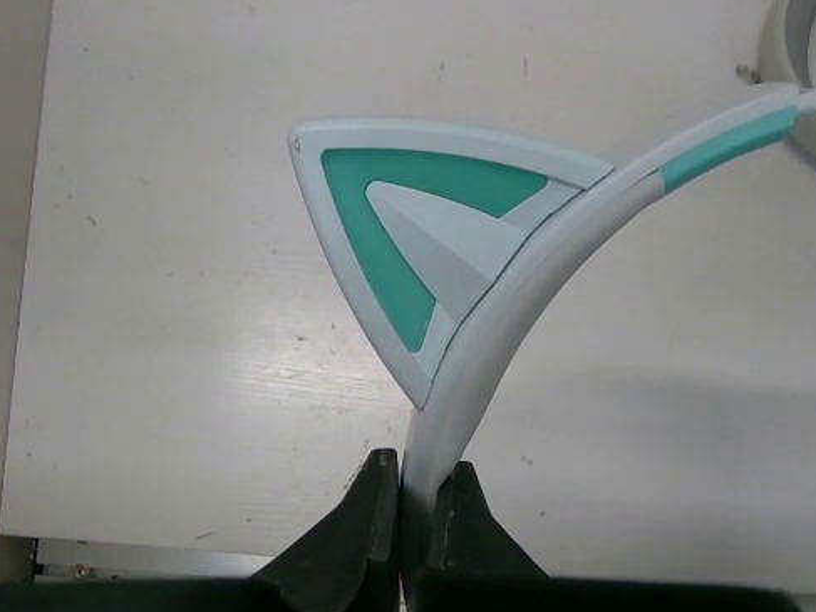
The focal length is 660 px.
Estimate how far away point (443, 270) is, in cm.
11.4
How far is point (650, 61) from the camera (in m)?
0.497
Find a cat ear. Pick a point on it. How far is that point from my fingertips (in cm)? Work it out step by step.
Where the fingertips would meet: at (425, 468), depth ≈ 14.9 cm
Cat ear: at (424, 208), depth ≈ 11.1 cm
Forward = object depth − fingertip depth = 11.1 − 14.9 = -3.8 cm
Right of the fingertips ≈ 0.1 cm
Down from the fingertips ≈ -4.8 cm
Straight-line distance = √(forward² + right² + down²) = √((-3.8)² + 0.1² + (-4.8)²) = 6.1 cm
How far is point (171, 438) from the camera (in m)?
0.485
